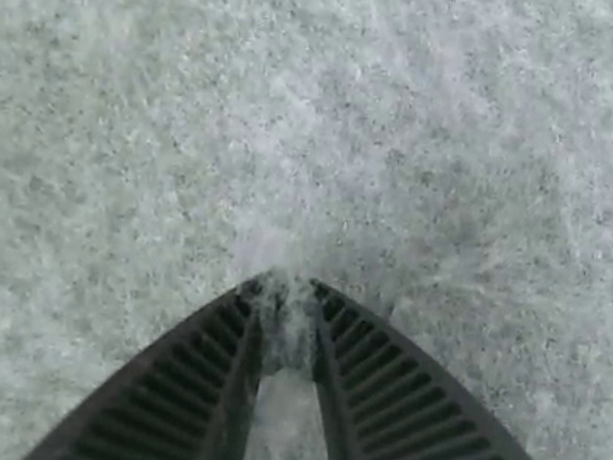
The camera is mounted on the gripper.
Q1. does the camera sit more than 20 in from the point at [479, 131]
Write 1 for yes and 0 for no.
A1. 0

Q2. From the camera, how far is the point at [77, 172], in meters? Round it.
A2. 0.16 m

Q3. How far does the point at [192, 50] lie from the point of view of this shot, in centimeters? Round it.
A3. 17 cm

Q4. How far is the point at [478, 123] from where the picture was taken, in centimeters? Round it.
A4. 19 cm

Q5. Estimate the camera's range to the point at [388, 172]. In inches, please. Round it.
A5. 7 in

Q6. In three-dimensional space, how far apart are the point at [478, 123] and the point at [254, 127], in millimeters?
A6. 69 mm

